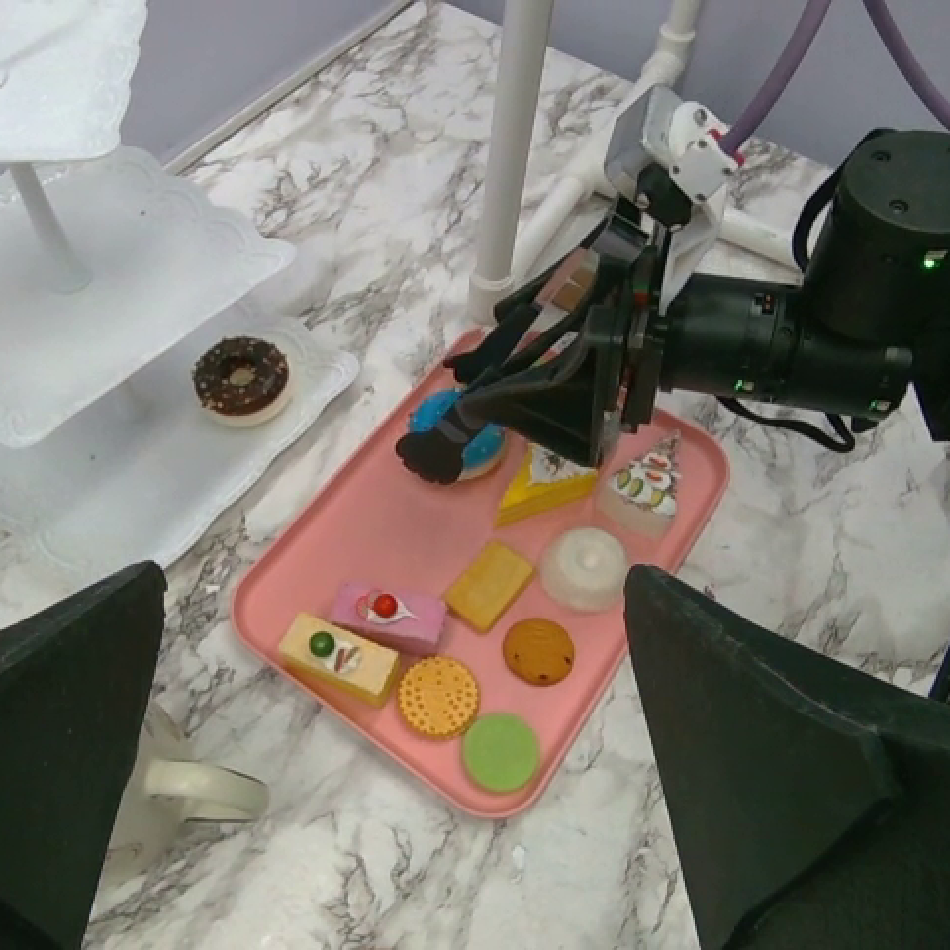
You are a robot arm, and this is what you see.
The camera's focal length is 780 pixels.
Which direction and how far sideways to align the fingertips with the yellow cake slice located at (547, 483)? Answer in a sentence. I need to move sideways to line up with the yellow cake slice located at (547, 483), and the move is 3.3 inches right.
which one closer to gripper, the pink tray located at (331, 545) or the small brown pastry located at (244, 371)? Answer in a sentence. Given the pink tray located at (331, 545) and the small brown pastry located at (244, 371), the closer one to the gripper is the pink tray.
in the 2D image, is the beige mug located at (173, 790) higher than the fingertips No.
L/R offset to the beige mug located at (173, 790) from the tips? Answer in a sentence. The left/right displacement of the beige mug located at (173, 790) relative to the tool tip is 4.3 inches left.
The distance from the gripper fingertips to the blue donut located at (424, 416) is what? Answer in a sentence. Right now, the blue donut located at (424, 416) is 14.7 inches from the gripper tips.
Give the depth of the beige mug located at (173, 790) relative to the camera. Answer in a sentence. Looking through the camera, the beige mug located at (173, 790) is about 13.8 inches away.
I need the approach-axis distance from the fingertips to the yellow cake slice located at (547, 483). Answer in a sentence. For the fingertips to be even with the yellow cake slice located at (547, 483), the arm must advance 9.5 inches.
